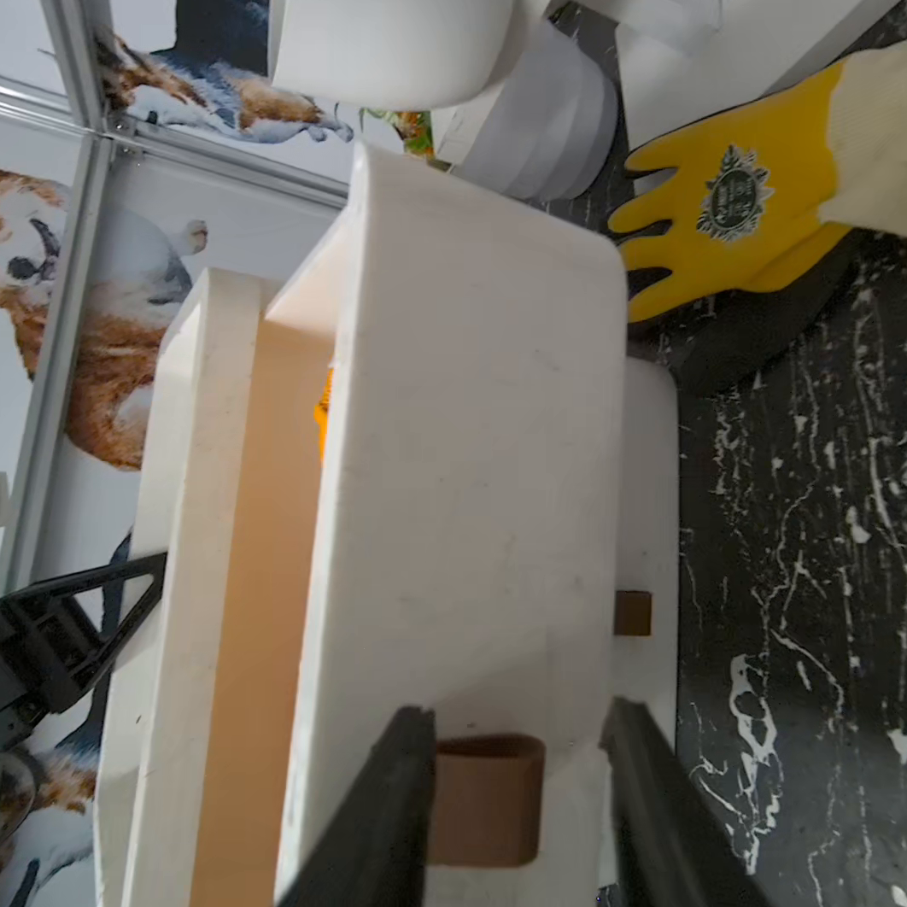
(1) Should the hand be moved left or right to match up with the yellow glove at pixel (x=890, y=145)?
Solution: Right.
(2) Looking down the gripper's axis, how far ahead of the tips is the yellow glove at pixel (x=890, y=145)?
Solution: About 18.3 cm.
(3) Would you say the end effector should go up or down, in its camera view, to point directly at the yellow glove at pixel (x=890, y=145)?
Solution: Up.
